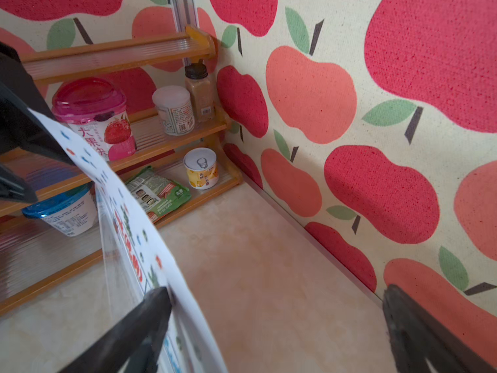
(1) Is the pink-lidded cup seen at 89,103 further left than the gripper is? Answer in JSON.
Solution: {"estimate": true}
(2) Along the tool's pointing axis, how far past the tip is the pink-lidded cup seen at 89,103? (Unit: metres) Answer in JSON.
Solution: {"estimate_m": 0.274}
